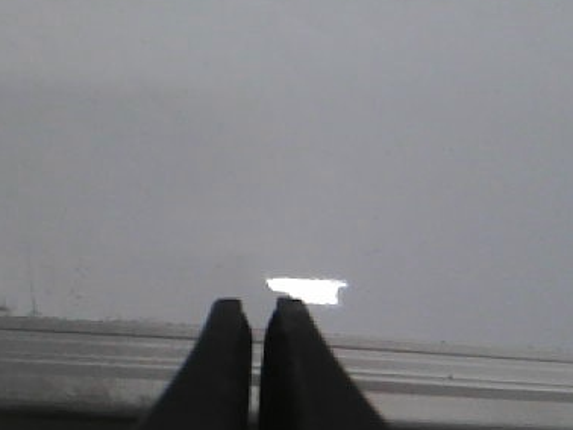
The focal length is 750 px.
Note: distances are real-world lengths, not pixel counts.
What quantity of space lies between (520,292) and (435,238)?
0.074ft

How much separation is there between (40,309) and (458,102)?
0.346 ft

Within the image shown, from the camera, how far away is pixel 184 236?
169 millimetres

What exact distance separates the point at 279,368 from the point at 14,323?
0.292ft

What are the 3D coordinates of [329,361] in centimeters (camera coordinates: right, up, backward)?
(0.5, -1.8, -9.5)

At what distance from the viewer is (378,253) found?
0.565ft

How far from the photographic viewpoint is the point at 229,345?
0.317 ft

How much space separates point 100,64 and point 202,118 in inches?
1.03

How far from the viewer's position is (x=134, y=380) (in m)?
0.162

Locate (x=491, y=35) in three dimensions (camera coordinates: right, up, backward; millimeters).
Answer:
(48, 42, -174)

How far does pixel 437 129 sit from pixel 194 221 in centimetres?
6.0

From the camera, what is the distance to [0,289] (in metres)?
0.166

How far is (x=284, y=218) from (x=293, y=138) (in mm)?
18

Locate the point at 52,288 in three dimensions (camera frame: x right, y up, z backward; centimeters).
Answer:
(-5.2, -1.6, -16.7)

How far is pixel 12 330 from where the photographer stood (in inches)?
6.38

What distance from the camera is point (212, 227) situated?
0.554 ft

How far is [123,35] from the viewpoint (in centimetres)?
16.6

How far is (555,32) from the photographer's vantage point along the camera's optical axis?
0.580ft
